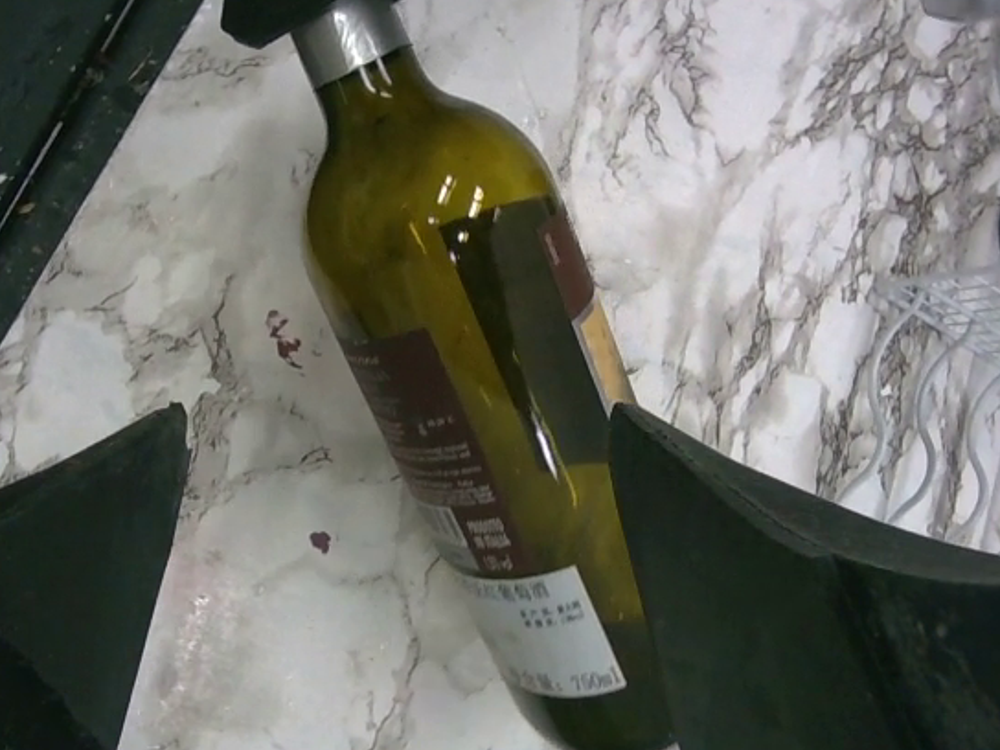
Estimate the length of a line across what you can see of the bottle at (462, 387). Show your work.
Real span ≈ 6.9 cm
Edges: (377, 421), (608, 330)
Span in pixels = √((608 − 377)² + (421 − 330)²) = 248 px
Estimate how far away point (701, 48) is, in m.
0.369
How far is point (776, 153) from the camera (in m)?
0.381
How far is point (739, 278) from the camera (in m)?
0.368
